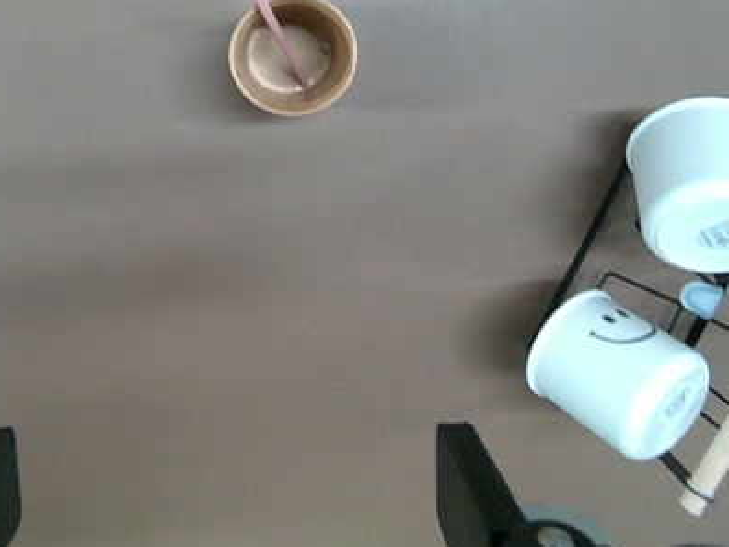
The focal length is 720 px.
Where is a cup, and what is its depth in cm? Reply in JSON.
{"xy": [613, 371], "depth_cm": 48.0}
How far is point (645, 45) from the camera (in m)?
0.573
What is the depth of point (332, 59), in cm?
53.7
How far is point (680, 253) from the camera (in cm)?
47.6
